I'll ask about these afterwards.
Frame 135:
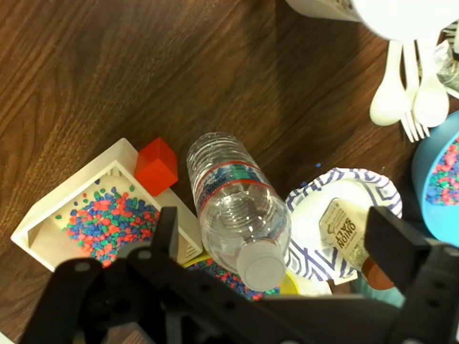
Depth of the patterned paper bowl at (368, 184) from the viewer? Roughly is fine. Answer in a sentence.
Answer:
The patterned paper bowl at (368, 184) sits 0.40 meters from the camera.
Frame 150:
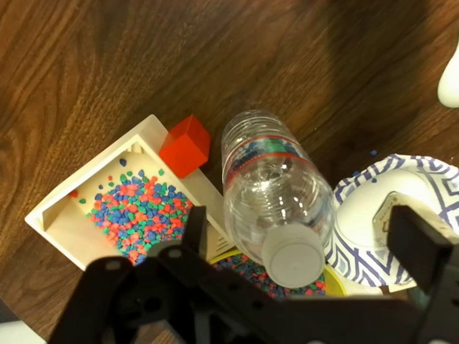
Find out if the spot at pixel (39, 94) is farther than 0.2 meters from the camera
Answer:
Yes.
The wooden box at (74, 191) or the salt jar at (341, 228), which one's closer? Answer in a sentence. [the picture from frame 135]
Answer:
In the comparison between the salt jar at (341, 228) and the wooden box at (74, 191), the closer to the camera is the wooden box.
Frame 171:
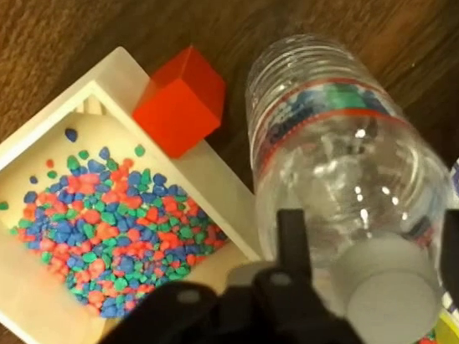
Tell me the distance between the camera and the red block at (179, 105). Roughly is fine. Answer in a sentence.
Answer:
The distance between the lens and the red block at (179, 105) is 0.28 meters.
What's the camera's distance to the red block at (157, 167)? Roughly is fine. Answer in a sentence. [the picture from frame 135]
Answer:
The z-distance from the camera to the red block at (157, 167) is 0.31 meters.
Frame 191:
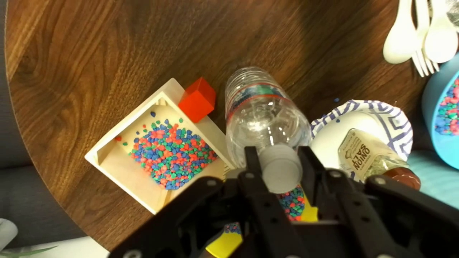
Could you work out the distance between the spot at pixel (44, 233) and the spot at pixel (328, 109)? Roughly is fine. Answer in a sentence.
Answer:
The real-world distance between the spot at pixel (44, 233) and the spot at pixel (328, 109) is approximately 1.24 meters.
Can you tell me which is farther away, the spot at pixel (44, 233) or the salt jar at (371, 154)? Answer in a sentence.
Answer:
Of the spot at pixel (44, 233) and the salt jar at (371, 154), the one farther from the camera is the spot at pixel (44, 233).
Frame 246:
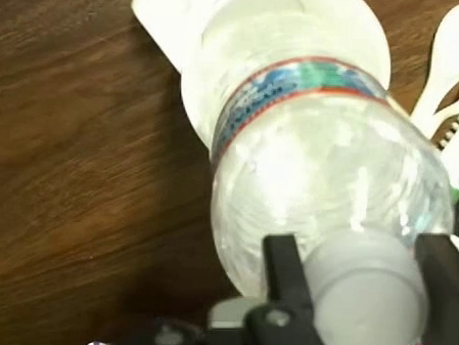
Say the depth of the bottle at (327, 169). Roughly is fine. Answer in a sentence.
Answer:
Measured from the camera, the bottle at (327, 169) is 0.19 meters away.
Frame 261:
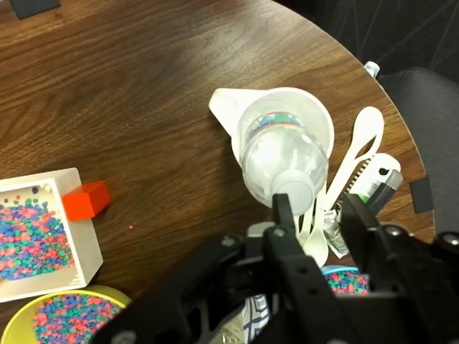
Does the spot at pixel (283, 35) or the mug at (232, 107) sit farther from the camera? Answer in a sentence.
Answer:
Depth comparison of the spot at pixel (283, 35) and the mug at (232, 107): the farther is the spot at pixel (283, 35).
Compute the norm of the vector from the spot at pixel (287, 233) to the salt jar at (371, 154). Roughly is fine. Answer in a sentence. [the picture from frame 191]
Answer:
distance from the spot at pixel (287, 233) to the salt jar at (371, 154) is roughly 0.28 meters
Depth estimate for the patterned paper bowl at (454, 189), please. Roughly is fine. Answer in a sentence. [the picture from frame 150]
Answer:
The patterned paper bowl at (454, 189) sits 0.33 meters from the camera.
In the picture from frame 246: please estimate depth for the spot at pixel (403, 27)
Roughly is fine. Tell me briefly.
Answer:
The depth of the spot at pixel (403, 27) is 0.47 meters.
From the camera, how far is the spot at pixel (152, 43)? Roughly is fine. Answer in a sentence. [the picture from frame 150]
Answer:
Along the camera's viewing axis, the spot at pixel (152, 43) is 0.31 meters out.
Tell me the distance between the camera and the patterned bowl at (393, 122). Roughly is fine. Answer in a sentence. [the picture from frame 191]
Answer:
In camera coordinates, the patterned bowl at (393, 122) has a depth of 0.34 meters.
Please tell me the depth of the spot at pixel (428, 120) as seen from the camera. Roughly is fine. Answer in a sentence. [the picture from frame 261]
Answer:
Measured from the camera, the spot at pixel (428, 120) is 1.15 meters away.
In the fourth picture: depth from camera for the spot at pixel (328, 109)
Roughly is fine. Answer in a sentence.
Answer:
The spot at pixel (328, 109) lies at roughly 0.36 meters from the camera.
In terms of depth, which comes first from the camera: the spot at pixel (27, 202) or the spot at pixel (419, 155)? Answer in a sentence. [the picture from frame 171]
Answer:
Between the spot at pixel (27, 202) and the spot at pixel (419, 155), the one more in the foreground is the spot at pixel (419, 155).
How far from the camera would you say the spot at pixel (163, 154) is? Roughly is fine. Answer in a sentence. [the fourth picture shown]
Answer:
The camera sees the spot at pixel (163, 154) at a depth of 0.38 meters.
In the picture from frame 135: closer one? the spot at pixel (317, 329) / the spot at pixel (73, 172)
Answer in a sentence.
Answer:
Comparing the spot at pixel (317, 329) with the spot at pixel (73, 172), the nearer to the camera is the spot at pixel (317, 329).
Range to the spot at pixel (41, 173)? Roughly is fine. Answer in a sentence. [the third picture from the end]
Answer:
The distance between the lens and the spot at pixel (41, 173) is 0.40 meters.
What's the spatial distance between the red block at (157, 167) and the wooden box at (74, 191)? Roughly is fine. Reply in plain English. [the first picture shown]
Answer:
Straight-line distance, the red block at (157, 167) to the wooden box at (74, 191): 0.08 meters.
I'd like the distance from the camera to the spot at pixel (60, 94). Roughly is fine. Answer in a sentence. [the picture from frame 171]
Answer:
Seen from the camera, the spot at pixel (60, 94) lies at a depth of 0.34 meters.
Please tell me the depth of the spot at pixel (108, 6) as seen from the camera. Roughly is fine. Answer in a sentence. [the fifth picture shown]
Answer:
The estimated depth of the spot at pixel (108, 6) from the camera is 0.45 meters.
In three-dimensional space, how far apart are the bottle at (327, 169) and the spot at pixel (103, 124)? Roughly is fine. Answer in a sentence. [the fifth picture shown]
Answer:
The distance separating the bottle at (327, 169) and the spot at pixel (103, 124) is roughly 0.30 meters.
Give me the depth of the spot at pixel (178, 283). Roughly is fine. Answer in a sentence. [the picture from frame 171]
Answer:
The distance from the camera to the spot at pixel (178, 283) is 0.12 meters.
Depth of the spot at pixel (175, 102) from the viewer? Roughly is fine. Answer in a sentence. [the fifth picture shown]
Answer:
The range from the camera to the spot at pixel (175, 102) is 0.47 meters.
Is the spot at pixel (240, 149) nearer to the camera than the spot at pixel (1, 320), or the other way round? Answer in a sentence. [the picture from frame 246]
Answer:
Of the two, the spot at pixel (1, 320) and the spot at pixel (240, 149), the one nearest the camera is the spot at pixel (240, 149).
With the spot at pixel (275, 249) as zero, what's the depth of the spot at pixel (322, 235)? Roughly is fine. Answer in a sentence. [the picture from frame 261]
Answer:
From the viewpoint, the spot at pixel (322, 235) is farther than the spot at pixel (275, 249) by approximately 0.35 meters.
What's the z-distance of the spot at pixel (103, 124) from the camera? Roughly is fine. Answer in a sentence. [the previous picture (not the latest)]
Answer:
The camera sees the spot at pixel (103, 124) at a depth of 0.47 meters.
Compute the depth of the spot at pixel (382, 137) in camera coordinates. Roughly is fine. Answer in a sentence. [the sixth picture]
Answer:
The camera is separated from the spot at pixel (382, 137) by 0.45 meters.
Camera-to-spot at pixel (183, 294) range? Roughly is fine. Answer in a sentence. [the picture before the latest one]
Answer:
Relative to the camera, the spot at pixel (183, 294) sits at a depth of 0.50 meters.
